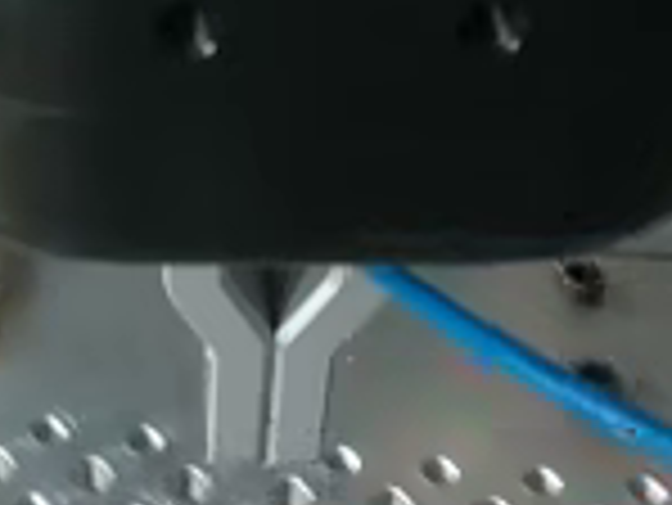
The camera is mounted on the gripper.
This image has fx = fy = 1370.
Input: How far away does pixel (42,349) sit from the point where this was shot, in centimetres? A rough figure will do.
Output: 29
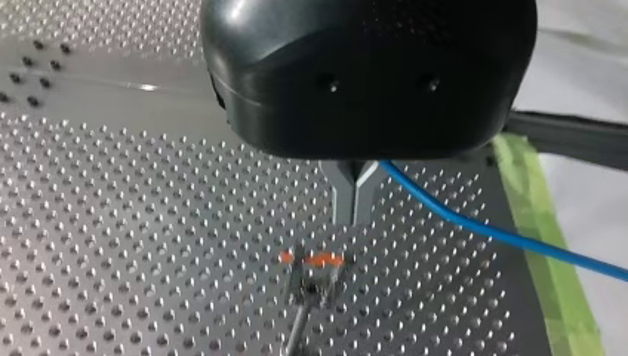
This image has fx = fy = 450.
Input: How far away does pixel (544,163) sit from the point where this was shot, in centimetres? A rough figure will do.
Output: 52
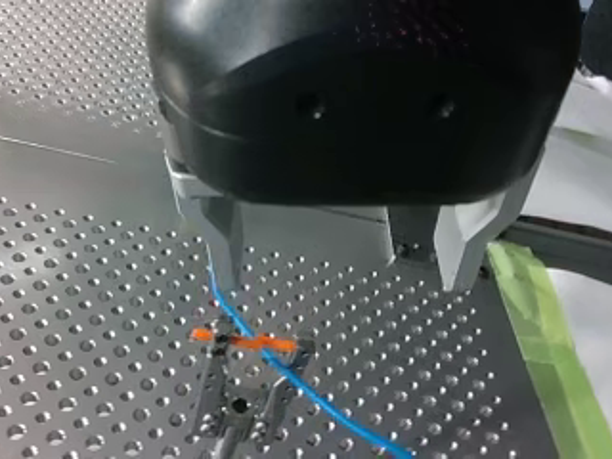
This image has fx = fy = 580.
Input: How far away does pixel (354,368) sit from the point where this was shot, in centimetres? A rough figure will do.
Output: 38
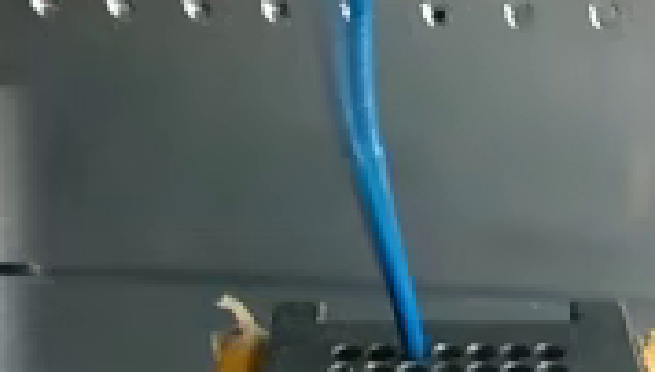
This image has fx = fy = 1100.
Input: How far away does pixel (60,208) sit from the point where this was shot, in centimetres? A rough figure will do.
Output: 30
